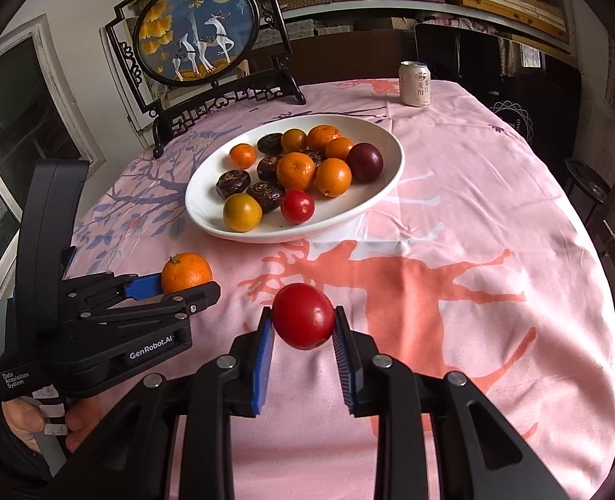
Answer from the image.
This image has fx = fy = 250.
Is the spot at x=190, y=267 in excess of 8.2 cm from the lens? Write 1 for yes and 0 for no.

1

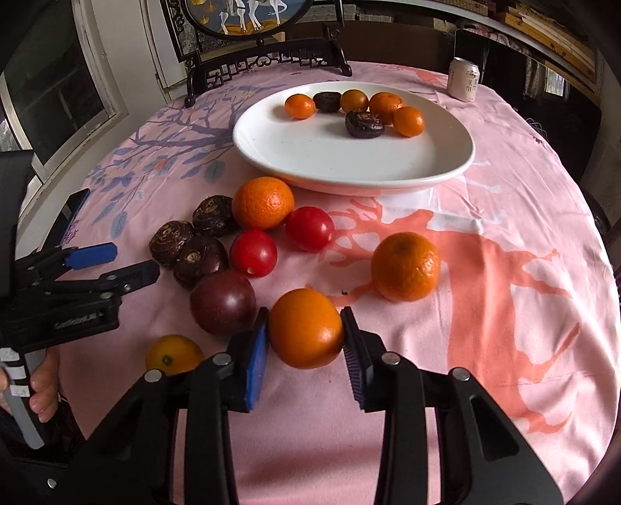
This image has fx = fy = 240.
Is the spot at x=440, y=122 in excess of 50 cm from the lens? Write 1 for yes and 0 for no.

0

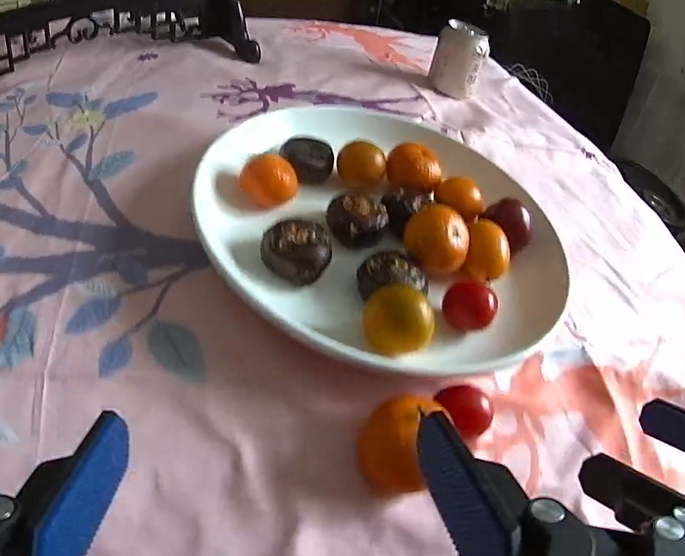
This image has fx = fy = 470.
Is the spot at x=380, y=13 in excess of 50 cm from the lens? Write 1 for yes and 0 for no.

1

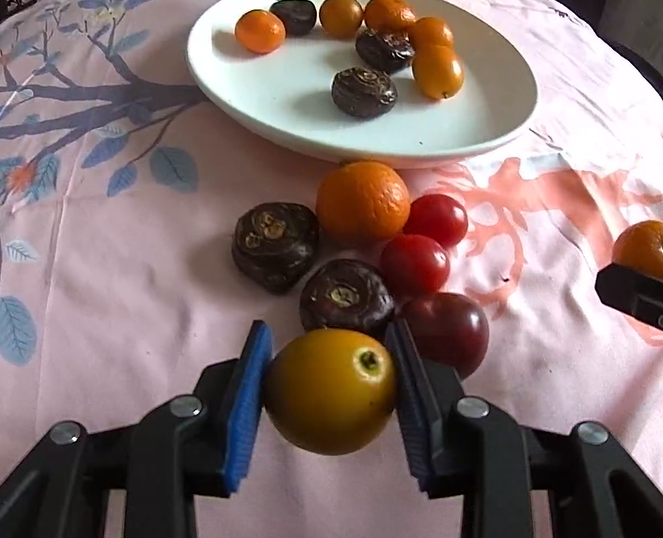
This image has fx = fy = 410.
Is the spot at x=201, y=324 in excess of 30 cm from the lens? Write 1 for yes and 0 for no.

0

